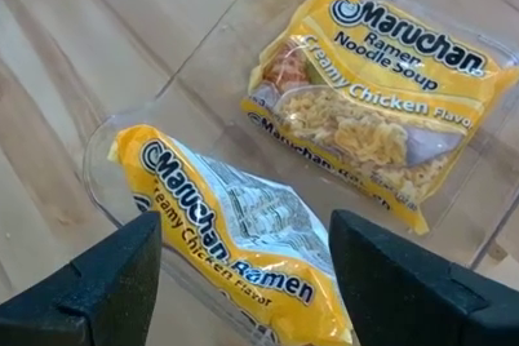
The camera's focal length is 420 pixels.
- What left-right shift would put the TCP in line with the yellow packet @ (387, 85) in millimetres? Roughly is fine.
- Right 94 mm.
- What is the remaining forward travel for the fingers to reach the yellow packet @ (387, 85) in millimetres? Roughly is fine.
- 158 mm.
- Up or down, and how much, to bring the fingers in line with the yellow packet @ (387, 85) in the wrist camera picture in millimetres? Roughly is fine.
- Up 10 mm.
